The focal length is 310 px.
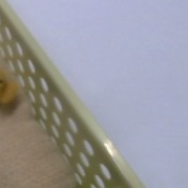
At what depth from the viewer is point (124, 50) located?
289 mm

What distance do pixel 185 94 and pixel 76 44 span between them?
10.7 centimetres

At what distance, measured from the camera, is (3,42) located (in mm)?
213

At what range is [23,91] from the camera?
0.691ft

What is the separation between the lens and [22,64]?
198 mm

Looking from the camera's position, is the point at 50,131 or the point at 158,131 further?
the point at 158,131

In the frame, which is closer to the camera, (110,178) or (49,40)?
(110,178)

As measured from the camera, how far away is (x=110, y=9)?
1.047 ft

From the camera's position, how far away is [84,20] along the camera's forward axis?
0.30 m

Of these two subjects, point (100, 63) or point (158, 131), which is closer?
point (158, 131)

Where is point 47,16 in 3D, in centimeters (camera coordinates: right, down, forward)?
(-4.5, -7.4, 30.2)

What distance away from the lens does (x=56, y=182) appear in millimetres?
171

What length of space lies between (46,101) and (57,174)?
4.3 cm

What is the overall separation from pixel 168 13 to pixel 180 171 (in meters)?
0.17

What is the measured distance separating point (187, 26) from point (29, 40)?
0.643 ft

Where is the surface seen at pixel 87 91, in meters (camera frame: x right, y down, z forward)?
(-0.006, -0.001, 0.259)

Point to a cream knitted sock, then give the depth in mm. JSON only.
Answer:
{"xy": [3, 168], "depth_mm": 171}

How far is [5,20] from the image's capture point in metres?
0.19
